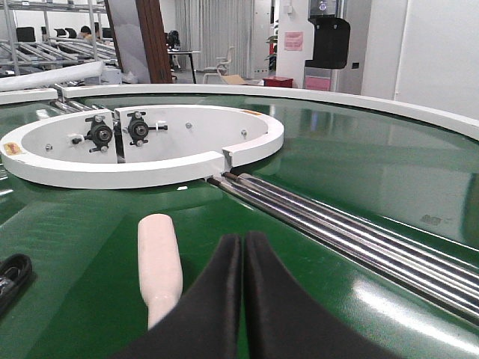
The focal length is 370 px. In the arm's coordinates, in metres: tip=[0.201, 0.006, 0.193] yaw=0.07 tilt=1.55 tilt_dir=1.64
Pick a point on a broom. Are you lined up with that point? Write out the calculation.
Broom: pixel (159, 262)
Spot straight below the gripper: below the image
Offset right in the image ≈ -0.068 m
Offset up in the image ≈ 0.178 m
Image right, in the arm's axes = (cos(yaw), sin(yaw)) = (cos(0.07), sin(0.07)) = (0.998, 0.070)
Image up, in the arm's axes = (-sin(yaw), cos(yaw)) = (-0.070, 0.998)
Move = offset right × image right + offset up × image up = -0.068 × (0.998, 0.070) + 0.178 × (-0.070, 0.998) = (-0.080, 0.173) m
Goal = tip + move = (0.201, 0.006) + (-0.080, 0.173) = (0.121, 0.179) m
Length of the move = √((-0.080)² + 0.173²) = 0.191 m
Lined up (within 0.02 m)? 0.191 ≥ 0.02, so no
